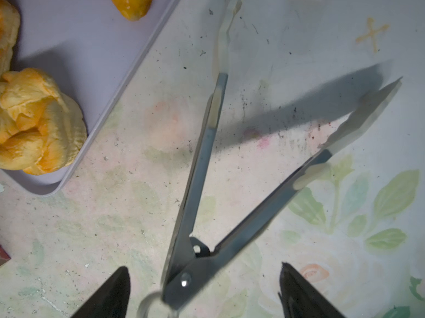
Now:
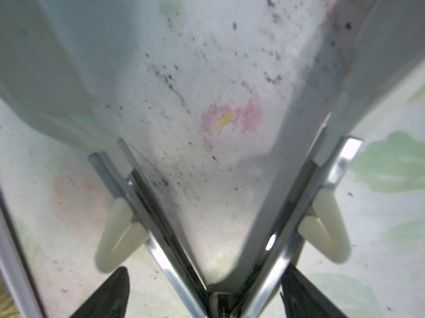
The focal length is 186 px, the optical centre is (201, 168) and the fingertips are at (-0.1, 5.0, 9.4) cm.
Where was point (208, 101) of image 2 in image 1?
[253, 124]
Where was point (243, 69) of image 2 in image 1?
[272, 123]
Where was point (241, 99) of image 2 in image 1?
[265, 133]
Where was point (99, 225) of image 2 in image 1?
[162, 139]
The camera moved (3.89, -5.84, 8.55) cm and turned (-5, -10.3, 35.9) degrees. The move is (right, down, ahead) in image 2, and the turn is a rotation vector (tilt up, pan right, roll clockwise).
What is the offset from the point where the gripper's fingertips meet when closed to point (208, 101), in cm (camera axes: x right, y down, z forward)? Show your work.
In image 1: (253, 124)
Lens distortion: small
Corrected for the turn = (253, 124) rotated by (5, 10.3, -35.9) degrees = (246, 70)
Parallax in x = 246 − 208 = 38 px
Pixels from centre = 246 − 201 = 45 px
Depth = (focal length × move right − pixels from centre × move ahead) ÷ parallax = (186 × 3.89 − 45 × 8.55) ÷ 38 = (723.54 − 384.75) ÷ 38 = 338.79 ÷ 38 = 8.9 cm
Right of the camera ≈ 0.3 cm
Down from the camera ≈ -3.0 cm
Offset = (right, down, depth) − fingertips = (0.3, -3.0, 8.9) − (-0.1, 5.0, 9.4) = (0.4, -8.0, -0.5) cm
Would closing now pinch that exact spot? no
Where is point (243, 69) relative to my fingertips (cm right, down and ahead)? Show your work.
In image 1: (272, 123)
Lens distortion: small, but non-square pixels can throw off triangulation
Estimated depth ≈ 7.8 cm
Right of the camera ≈ 1.7 cm
Down from the camera ≈ -3.9 cm
Offset = (right, down, depth) − fingertips = (1.7, -3.9, 7.8) − (-0.1, 5.0, 9.4) = (1.8, -8.9, -1.6) cm
Would closing now pinch that exact spot? no
